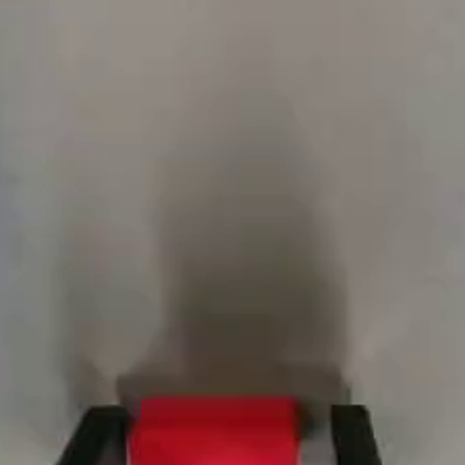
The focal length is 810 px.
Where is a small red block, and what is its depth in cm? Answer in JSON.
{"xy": [187, 441], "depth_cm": 14.9}
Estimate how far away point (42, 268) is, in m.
0.153
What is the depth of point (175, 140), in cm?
14.6
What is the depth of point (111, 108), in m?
0.145
